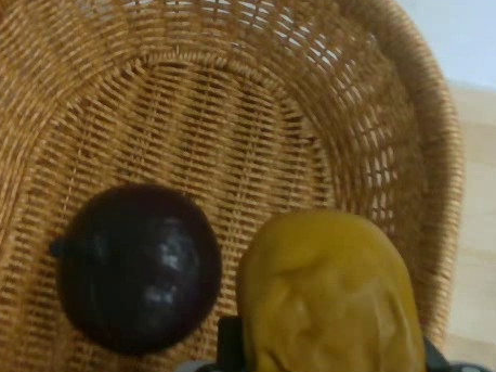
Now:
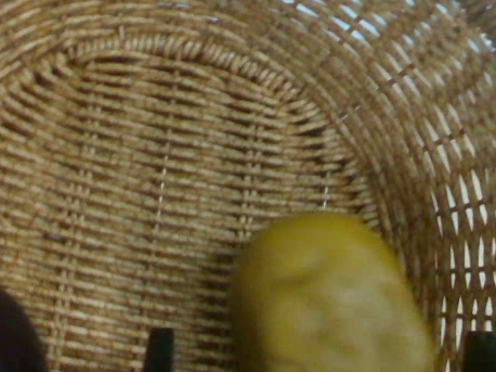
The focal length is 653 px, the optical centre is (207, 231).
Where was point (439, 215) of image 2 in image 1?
[369, 175]
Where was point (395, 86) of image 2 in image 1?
[347, 92]
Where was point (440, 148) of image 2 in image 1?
[372, 132]
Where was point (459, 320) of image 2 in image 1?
hidden
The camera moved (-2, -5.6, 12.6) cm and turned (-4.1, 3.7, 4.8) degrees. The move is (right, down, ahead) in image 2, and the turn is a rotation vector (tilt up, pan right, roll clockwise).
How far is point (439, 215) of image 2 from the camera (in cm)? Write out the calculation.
In image 1: (369, 175)
Lens distortion: small
Corrected for the turn = (369, 175) rotated by (4.1, -3.7, -4.8) degrees = (319, 117)
Disparity in x = 319 - 439 = -120 px
Pixels from centre = 319 - 207 = 112 px
Depth = (focal length * move right - pixels from centre * move ahead) / disparity = (653 * (-2) - 112 * 12.6) / (-120) = (-1306 - 1411.2) / (-120) = -2717.2 / (-120) = 22.6 cm
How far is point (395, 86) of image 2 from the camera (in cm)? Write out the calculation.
In image 1: (347, 92)
Lens distortion: small
Corrected for the turn = (347, 92) rotated by (4.1, -3.7, -4.8) degrees = (292, 35)
Disparity in x = 292 - 395 = -103 px
Pixels from centre = 292 - 207 = 85 px
Depth = (focal length * move right - pixels from centre * move ahead) / disparity = (653 * (-2) - 85 * 12.6) / (-103) = (-1306 - 1071) / (-103) = -2377 / (-103) = 23.1 cm
